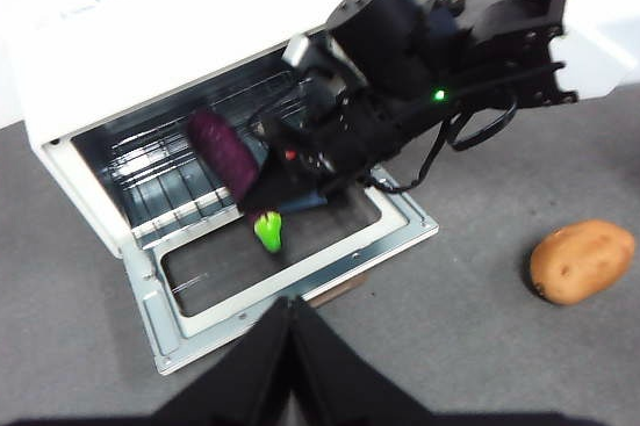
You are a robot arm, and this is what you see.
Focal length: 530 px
Q: How wide is the potato located at (584, 255) where the fingers would close on it?
A: 0.060 m
Q: I need the length of the potato located at (584, 255).
A: 0.092 m
Q: How far does the camera sit from the potato located at (584, 255)?
A: 0.450 m
